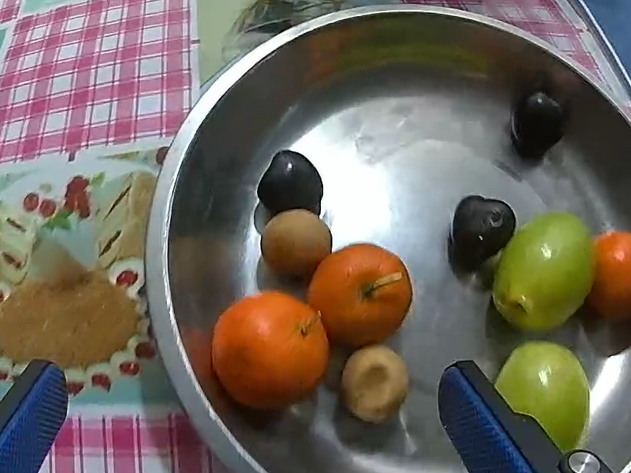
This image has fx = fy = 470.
The smaller orange at (271, 344) is approximately 3.7 centimetres in width.
From the viewpoint of this photo, the smaller orange at (271, 344) is 14.0 centimetres away.
Of the small brown fruit at (296, 237) and the round stainless steel bowl at (395, 98), the one in front from the camera's view is the small brown fruit.
The photo places the green mango-shaped fruit at (544, 275) at a depth of 14.3 centimetres.
